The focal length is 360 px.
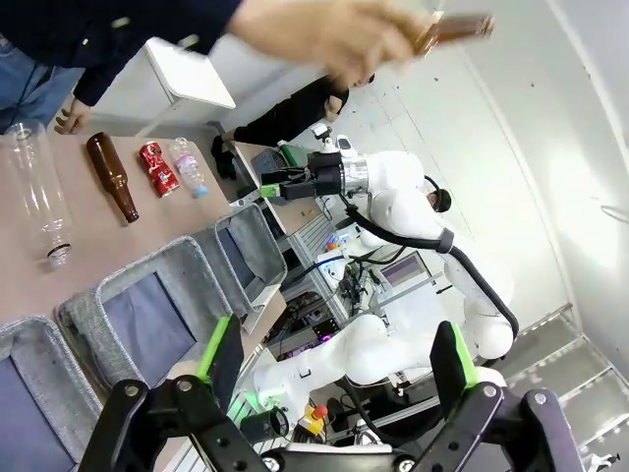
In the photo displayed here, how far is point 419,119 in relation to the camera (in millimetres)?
3071

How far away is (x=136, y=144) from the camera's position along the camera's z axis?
2.557ft

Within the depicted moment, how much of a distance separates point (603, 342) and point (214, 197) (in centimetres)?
352.8

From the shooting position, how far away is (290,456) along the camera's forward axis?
79mm

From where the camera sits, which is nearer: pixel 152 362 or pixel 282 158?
pixel 152 362

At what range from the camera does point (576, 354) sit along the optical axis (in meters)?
2.581

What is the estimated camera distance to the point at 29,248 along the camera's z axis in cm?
41.0

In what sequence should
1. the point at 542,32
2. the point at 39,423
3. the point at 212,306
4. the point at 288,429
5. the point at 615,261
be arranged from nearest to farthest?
1. the point at 39,423
2. the point at 212,306
3. the point at 288,429
4. the point at 542,32
5. the point at 615,261

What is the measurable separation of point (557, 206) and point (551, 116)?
34.87 inches

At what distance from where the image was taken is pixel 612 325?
2260 mm

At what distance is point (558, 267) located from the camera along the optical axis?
9.972 ft

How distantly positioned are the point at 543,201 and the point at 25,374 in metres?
3.652

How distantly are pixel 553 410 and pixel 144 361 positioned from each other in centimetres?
58.4

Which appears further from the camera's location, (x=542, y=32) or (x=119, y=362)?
(x=542, y=32)

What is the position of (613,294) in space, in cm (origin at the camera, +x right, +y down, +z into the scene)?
(246.6, 43.8, 216.6)

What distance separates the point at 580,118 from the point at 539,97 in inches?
17.98

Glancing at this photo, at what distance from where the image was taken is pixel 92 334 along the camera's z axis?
389mm

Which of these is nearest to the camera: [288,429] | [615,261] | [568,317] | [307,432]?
[288,429]

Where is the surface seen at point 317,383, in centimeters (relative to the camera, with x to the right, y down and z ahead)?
(1.0, 38.9, 92.0)

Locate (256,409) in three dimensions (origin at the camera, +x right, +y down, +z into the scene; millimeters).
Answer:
(-162, 469, 910)

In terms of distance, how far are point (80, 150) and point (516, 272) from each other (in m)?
3.608

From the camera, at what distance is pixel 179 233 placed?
0.785 meters
